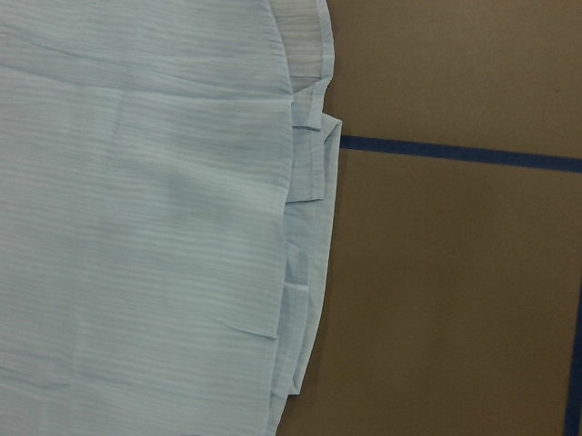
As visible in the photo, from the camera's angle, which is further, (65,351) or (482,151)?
(65,351)

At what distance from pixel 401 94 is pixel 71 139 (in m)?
0.26

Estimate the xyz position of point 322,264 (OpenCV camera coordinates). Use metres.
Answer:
(0.022, 0.035, 0.305)

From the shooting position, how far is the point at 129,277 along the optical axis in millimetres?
322

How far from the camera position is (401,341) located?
295 millimetres

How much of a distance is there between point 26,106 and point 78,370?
21.7 cm

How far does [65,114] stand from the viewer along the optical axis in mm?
338

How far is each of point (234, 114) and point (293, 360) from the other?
18.7cm

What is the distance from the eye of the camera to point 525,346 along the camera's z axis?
0.28 meters

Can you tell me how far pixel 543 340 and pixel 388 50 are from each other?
0.751ft

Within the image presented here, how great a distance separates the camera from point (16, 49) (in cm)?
35.2

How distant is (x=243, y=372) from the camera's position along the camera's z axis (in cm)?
30.6

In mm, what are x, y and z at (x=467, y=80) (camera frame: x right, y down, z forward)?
(125, -97, 300)

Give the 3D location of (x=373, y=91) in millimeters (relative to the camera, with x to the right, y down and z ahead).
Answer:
(59, -92, 308)

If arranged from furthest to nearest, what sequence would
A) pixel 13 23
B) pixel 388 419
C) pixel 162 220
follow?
pixel 13 23
pixel 162 220
pixel 388 419

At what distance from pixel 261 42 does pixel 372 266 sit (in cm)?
18.9

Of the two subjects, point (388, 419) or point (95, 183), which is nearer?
point (388, 419)

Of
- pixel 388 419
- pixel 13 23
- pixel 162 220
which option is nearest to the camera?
pixel 388 419

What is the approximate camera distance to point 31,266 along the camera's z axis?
0.33m

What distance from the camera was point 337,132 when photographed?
308 mm

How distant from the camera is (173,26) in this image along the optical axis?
33.3 cm

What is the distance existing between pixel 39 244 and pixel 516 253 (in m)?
0.36
